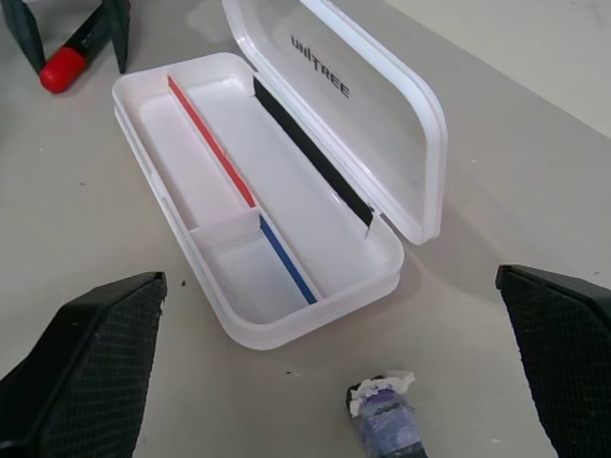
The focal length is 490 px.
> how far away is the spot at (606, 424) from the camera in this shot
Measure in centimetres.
Roughly 6.8 cm from the viewpoint.
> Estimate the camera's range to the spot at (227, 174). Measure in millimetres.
That's 270 mm.
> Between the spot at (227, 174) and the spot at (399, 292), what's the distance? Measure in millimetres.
Around 112 mm.
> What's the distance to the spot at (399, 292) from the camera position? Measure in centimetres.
Depth: 22.8 cm.
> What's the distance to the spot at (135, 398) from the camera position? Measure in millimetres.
83 mm, roughly.
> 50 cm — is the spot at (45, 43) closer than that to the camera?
Yes
